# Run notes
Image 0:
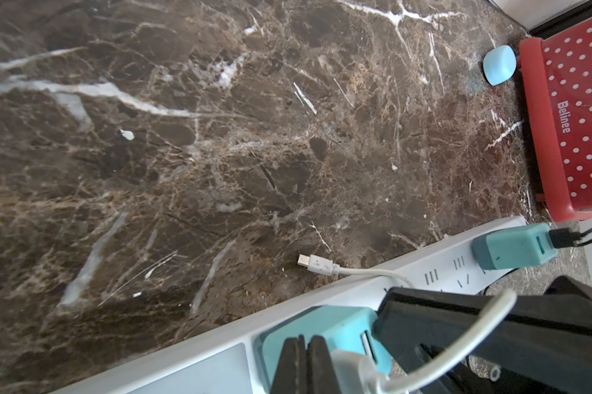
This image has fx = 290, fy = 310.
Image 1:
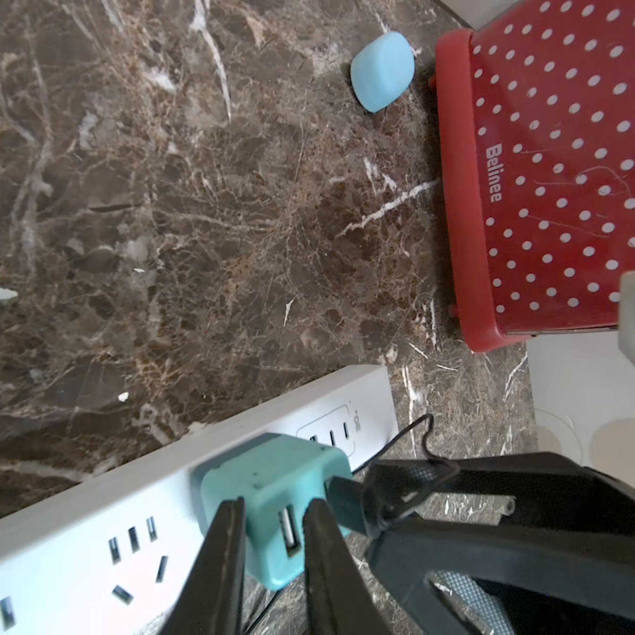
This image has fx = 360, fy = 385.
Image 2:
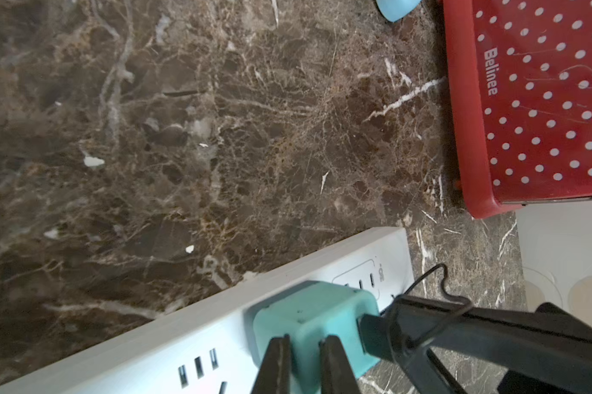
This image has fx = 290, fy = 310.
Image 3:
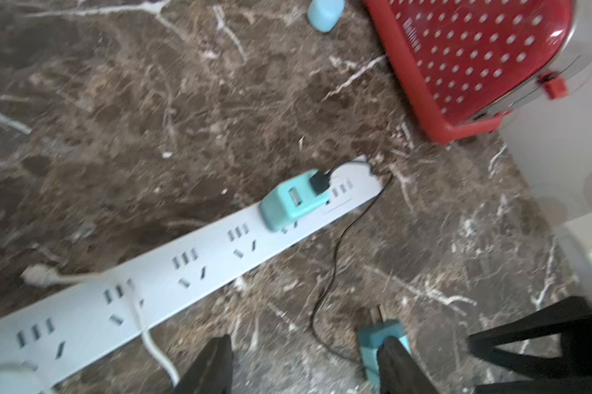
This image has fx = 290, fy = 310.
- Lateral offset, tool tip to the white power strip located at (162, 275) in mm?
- 94 mm left.
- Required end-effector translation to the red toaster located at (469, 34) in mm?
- 193 mm right / 87 mm up / 311 mm forward.
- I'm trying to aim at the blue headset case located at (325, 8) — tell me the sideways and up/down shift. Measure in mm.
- 30 mm right / 114 mm up.
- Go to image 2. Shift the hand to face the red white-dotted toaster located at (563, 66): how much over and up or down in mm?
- 227 mm right / 64 mm up.
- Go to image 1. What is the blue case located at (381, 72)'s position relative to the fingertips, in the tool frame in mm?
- 78 mm right / 119 mm up / 235 mm forward.
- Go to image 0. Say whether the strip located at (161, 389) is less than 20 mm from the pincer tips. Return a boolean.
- False
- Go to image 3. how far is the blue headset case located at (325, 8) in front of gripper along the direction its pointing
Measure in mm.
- ~365 mm.
